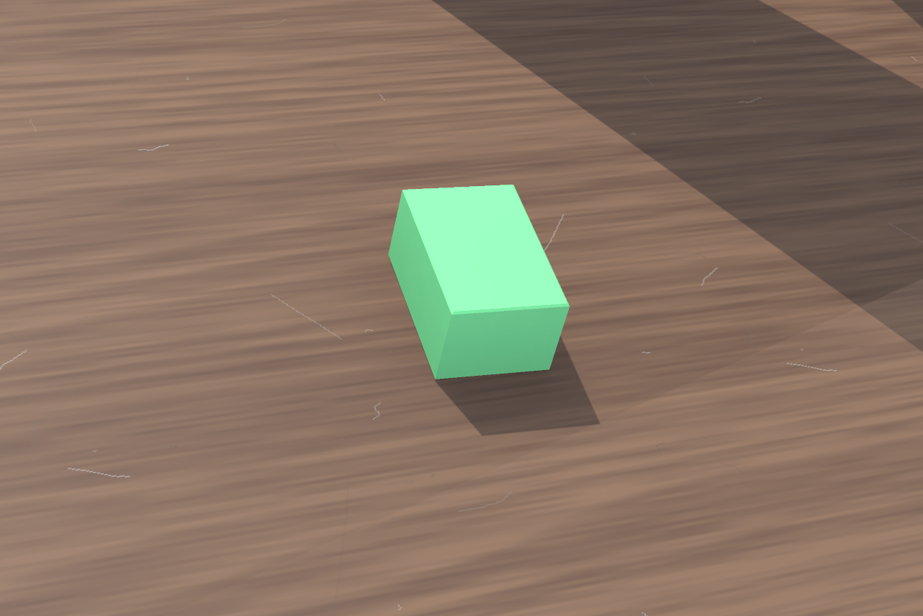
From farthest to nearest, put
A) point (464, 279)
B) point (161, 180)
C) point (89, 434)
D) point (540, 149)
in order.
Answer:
1. point (540, 149)
2. point (161, 180)
3. point (464, 279)
4. point (89, 434)

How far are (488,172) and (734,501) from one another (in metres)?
0.13

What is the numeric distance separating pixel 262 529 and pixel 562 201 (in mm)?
148

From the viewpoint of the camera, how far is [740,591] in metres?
0.40

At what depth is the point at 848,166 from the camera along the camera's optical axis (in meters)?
0.53

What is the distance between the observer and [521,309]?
0.42 metres

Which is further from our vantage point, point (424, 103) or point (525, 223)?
point (424, 103)

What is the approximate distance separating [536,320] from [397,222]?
0.05 m

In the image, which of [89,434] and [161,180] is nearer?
[89,434]

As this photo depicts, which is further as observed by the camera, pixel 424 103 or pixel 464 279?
pixel 424 103

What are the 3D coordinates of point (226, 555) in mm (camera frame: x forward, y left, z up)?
(380, 51, -53)

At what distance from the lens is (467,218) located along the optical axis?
0.44 metres

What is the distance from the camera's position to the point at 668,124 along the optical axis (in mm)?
526

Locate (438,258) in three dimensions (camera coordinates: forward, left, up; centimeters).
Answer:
(42.7, 0.6, 1.2)

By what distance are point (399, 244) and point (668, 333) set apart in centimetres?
7.4

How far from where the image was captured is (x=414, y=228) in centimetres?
43.7

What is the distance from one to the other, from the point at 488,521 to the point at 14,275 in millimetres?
131

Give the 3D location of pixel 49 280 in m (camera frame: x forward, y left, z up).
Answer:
(0.430, 0.101, 0.007)

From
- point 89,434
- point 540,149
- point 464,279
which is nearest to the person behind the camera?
point 89,434

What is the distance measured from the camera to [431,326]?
429 mm

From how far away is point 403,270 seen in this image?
0.45 metres

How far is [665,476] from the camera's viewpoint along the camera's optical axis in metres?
0.42
